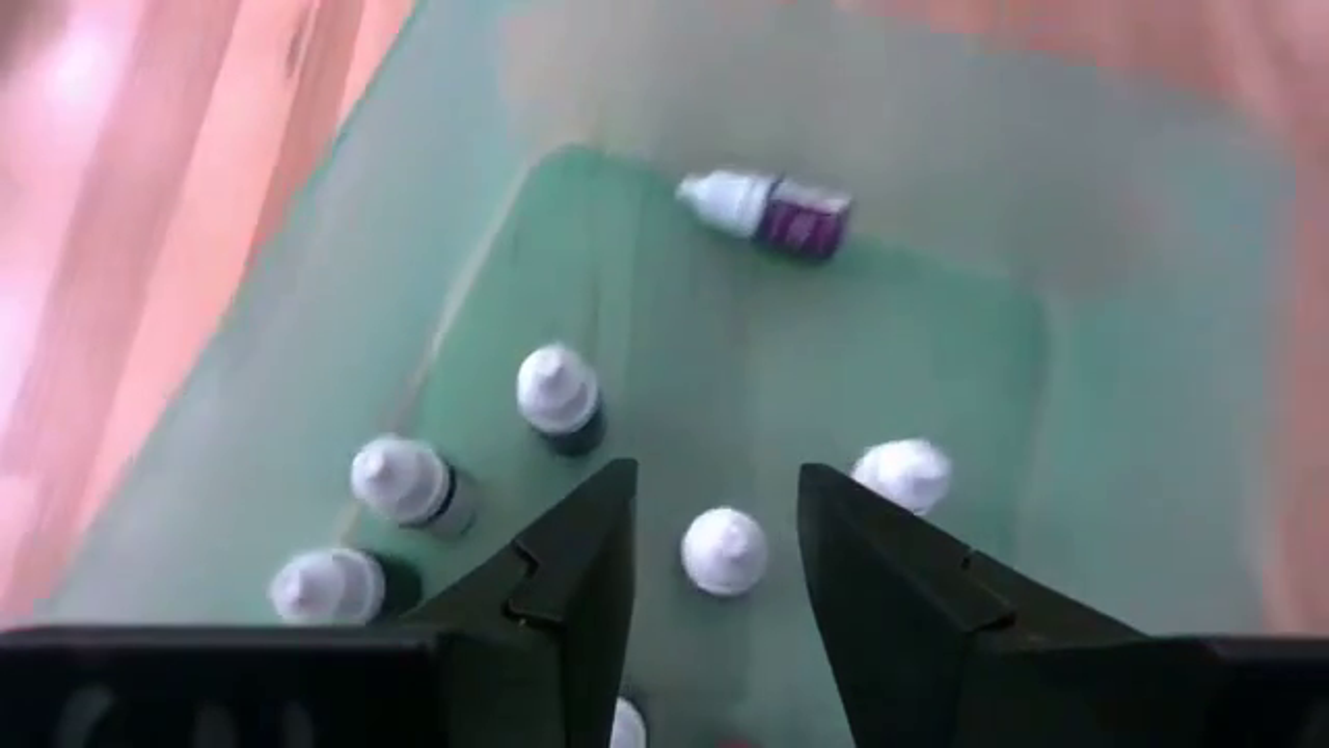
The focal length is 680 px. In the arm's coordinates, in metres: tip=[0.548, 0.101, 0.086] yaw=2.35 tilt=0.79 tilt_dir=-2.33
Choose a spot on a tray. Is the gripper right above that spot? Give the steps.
Tray: pixel (621, 271)
Spot straight below the gripper: (725, 534)
Error right in the image ~ -0.026 m
Error up in the image ~ 0.083 m
Image right, in the arm's axes = (cos(yaw), sin(yaw)) = (cos(2.35), sin(2.35)) = (-0.703, 0.711)
Image up, in the arm's axes = (-sin(yaw), cos(yaw)) = (-0.711, -0.703)
Move = error right * image right + error up * image up = -0.026 * (-0.703, 0.711) + 0.083 * (-0.711, -0.703) = (-0.041, -0.077) m
Target = tip + move = (0.548, 0.101) + (-0.041, -0.077) = (0.507, 0.024) m
Distance to move = sqrt((-0.041)**2 + (-0.077)**2) = 0.087 m
Lined up (within 0.02 m)? 0.087 >= 0.02, so no
